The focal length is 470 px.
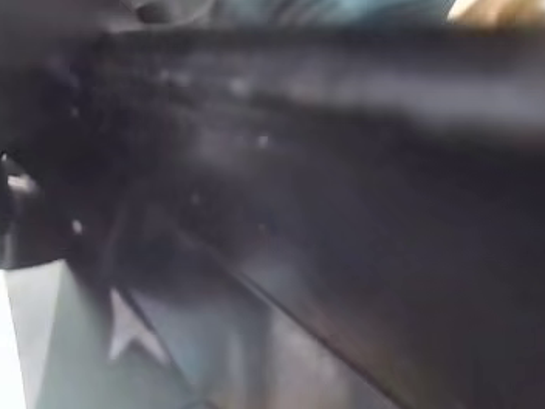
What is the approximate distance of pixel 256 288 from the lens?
0.055 meters

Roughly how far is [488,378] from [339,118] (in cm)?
2.4

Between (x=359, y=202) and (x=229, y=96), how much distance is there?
1.5 cm

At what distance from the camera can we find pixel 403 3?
0.263ft

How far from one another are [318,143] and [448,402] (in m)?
0.025

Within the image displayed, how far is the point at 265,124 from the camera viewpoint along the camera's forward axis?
0.043 meters

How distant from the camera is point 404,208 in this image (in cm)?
4.1

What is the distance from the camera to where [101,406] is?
63mm

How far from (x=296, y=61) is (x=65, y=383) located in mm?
58

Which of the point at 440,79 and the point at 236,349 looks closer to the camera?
the point at 440,79

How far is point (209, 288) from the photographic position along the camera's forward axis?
6.1 cm

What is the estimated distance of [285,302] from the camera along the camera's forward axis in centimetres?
5.3

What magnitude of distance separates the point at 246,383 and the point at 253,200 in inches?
0.88

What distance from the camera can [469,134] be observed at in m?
0.040

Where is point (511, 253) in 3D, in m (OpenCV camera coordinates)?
(0.018, 0.004, 0.039)

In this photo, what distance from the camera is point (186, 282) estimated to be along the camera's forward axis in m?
0.063

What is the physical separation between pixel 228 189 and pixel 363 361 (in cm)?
2.3

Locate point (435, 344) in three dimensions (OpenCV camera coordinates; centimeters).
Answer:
(1.4, 1.2, 4.2)

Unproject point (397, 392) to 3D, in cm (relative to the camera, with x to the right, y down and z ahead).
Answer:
(1.2, 1.8, 4.5)
